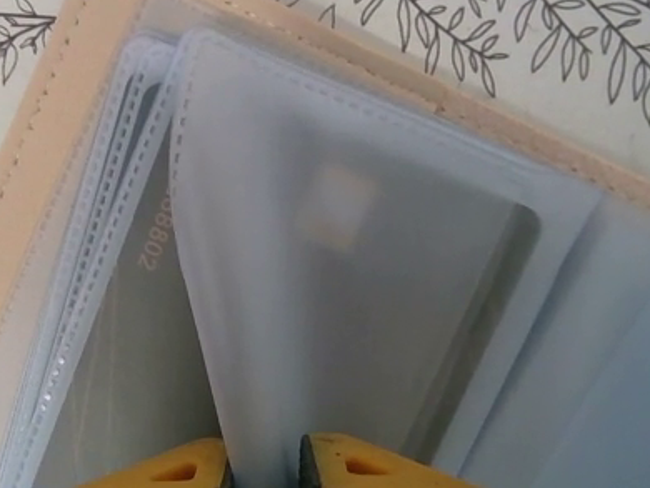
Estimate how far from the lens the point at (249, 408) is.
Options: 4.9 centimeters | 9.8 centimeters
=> 9.8 centimeters
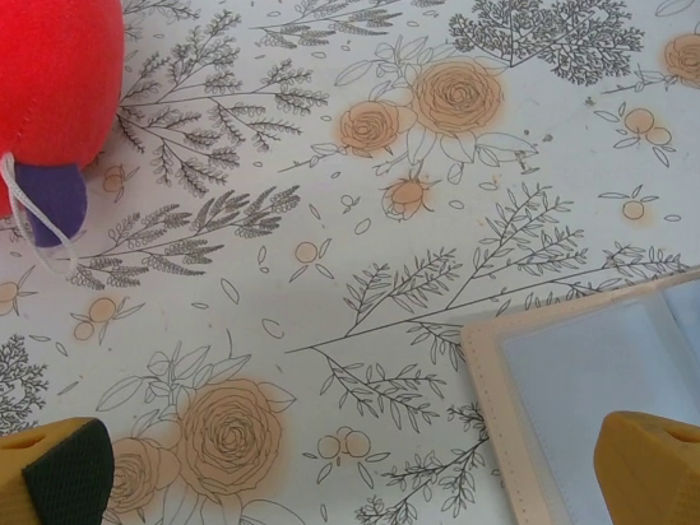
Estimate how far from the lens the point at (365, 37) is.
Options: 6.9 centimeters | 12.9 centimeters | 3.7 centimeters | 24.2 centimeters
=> 24.2 centimeters
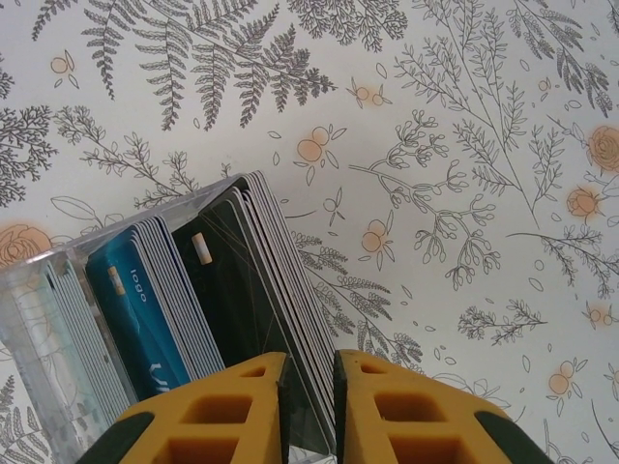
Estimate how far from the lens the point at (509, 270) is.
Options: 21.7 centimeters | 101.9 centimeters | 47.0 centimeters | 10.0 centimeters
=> 21.7 centimeters
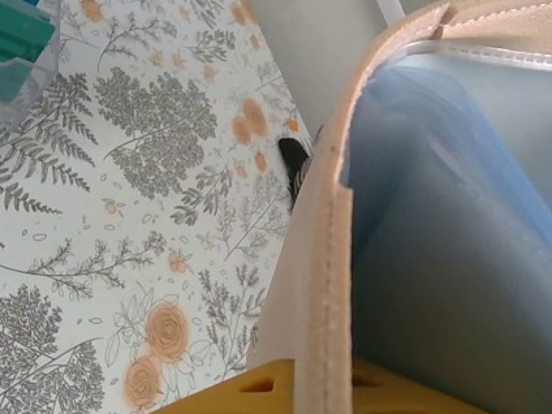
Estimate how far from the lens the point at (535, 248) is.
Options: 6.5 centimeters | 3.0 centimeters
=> 6.5 centimeters
